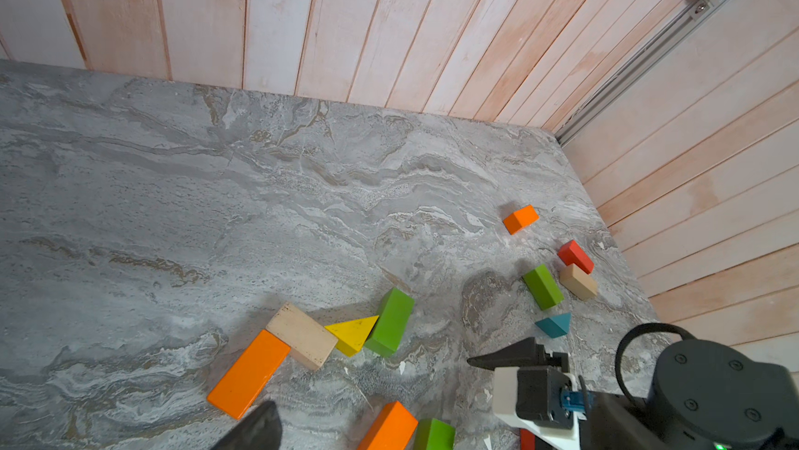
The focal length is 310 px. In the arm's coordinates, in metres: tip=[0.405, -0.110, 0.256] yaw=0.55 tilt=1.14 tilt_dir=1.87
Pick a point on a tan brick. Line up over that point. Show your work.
Tan brick: pixel (301, 335)
Going straight down, the gripper lands at: (303, 443)
Gap right in the image ≈ -0.023 m
Gap up in the image ≈ 0.075 m
Image right, in the arm's axes = (cos(yaw), sin(yaw)) = (cos(0.55), sin(0.55)) = (0.853, 0.523)
Image up, in the arm's axes = (-sin(yaw), cos(yaw)) = (-0.523, 0.853)
Move = gap right · image right + gap up · image up = -0.023 · (0.853, 0.523) + 0.075 · (-0.523, 0.853) = (-0.059, 0.052) m
New position = tip + move = (0.405, -0.110) + (-0.059, 0.052) = (0.346, -0.058) m
Distance to move = √((-0.059)² + 0.052²) = 0.079 m
Already lined up (within 0.02 m)? 0.079 ≥ 0.02, so no
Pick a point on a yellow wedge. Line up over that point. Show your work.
Yellow wedge: pixel (352, 333)
Going straight down, the gripper lands at: (303, 443)
Gap right in the image ≈ 0.022 m
Gap up in the image ≈ 0.084 m
Image right, in the arm's axes = (cos(yaw), sin(yaw)) = (cos(0.55), sin(0.55)) = (0.853, 0.523)
Image up, in the arm's axes = (-sin(yaw), cos(yaw)) = (-0.523, 0.853)
Move = gap right · image right + gap up · image up = 0.022 · (0.853, 0.523) + 0.084 · (-0.523, 0.853) = (-0.025, 0.083) m
New position = tip + move = (0.405, -0.110) + (-0.025, 0.083) = (0.380, -0.027) m
Distance to move = √((-0.025)² + 0.083²) = 0.087 m
Already lined up (within 0.02 m)? 0.087 ≥ 0.02, so no
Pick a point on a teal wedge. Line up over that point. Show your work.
Teal wedge: pixel (554, 325)
Going straight down, the gripper lands at: (303, 443)
Gap right in the image ≈ 0.314 m
Gap up in the image ≈ 0.141 m
Image right, in the arm's axes = (cos(yaw), sin(yaw)) = (cos(0.55), sin(0.55)) = (0.853, 0.523)
Image up, in the arm's axes = (-sin(yaw), cos(yaw)) = (-0.523, 0.853)
Move = gap right · image right + gap up · image up = 0.314 · (0.853, 0.523) + 0.141 · (-0.523, 0.853) = (0.194, 0.284) m
New position = tip + move = (0.405, -0.110) + (0.194, 0.284) = (0.599, 0.174) m
Distance to move = √(0.194² + 0.284²) = 0.344 m
Already lined up (within 0.02 m)? 0.344 ≥ 0.02, so no
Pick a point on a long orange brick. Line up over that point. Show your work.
Long orange brick: pixel (250, 375)
Going straight down, the gripper lands at: (303, 443)
Gap right in the image ≈ -0.054 m
Gap up in the image ≈ 0.042 m
Image right, in the arm's axes = (cos(yaw), sin(yaw)) = (cos(0.55), sin(0.55)) = (0.853, 0.523)
Image up, in the arm's axes = (-sin(yaw), cos(yaw)) = (-0.523, 0.853)
Move = gap right · image right + gap up · image up = -0.054 · (0.853, 0.523) + 0.042 · (-0.523, 0.853) = (-0.068, 0.008) m
New position = tip + move = (0.405, -0.110) + (-0.068, 0.008) = (0.337, -0.102) m
Distance to move = √((-0.068)² + 0.008²) = 0.068 m
Already lined up (within 0.02 m)? 0.068 ≥ 0.02, so no
